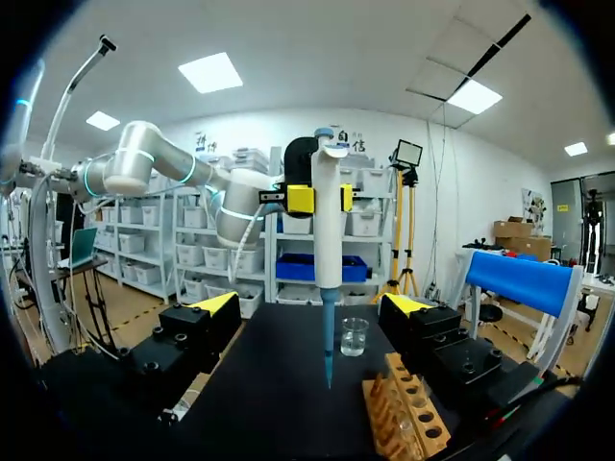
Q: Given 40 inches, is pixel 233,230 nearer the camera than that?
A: yes
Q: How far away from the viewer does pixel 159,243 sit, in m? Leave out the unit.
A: 1.88
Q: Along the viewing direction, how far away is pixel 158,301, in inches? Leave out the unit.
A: 75
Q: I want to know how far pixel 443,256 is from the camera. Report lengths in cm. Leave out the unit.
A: 235
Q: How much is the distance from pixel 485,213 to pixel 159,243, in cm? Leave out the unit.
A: 456
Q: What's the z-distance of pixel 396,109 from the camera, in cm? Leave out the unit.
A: 227
